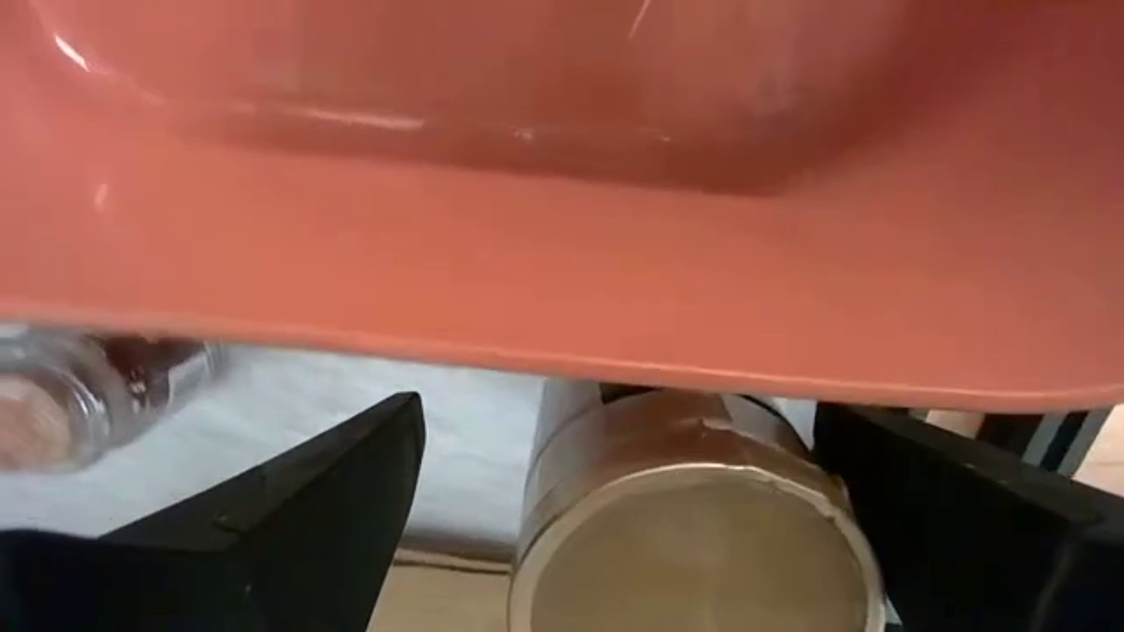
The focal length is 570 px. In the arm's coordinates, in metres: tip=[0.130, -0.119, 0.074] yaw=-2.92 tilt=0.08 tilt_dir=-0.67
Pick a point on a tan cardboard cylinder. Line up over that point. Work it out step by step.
Tan cardboard cylinder: pixel (692, 517)
Where the gripper would land: (625, 414)
Offset right in the picture ≈ 0.009 m
Offset up in the picture ≈ -0.002 m
Picture right, in the arm's axes = (cos(yaw), sin(yaw)) = (cos(-2.92), sin(-2.92)) = (-0.976, -0.220)
Picture up, in the arm's axes = (-sin(yaw), cos(yaw)) = (0.220, -0.976)
Move = offset right × picture right + offset up × picture up = 0.009 × (-0.976, -0.220) + (-0.002) × (0.220, -0.976) = (-0.009, 0.000) m
New position = tip + move = (0.130, -0.119) + (-0.009, 0.000) = (0.121, -0.119) m
Length of the move = √((-0.009)² + 0.000²) = 0.009 m
Lined up before moving (within 0.02 m)? 0.009 < 0.02, so yes
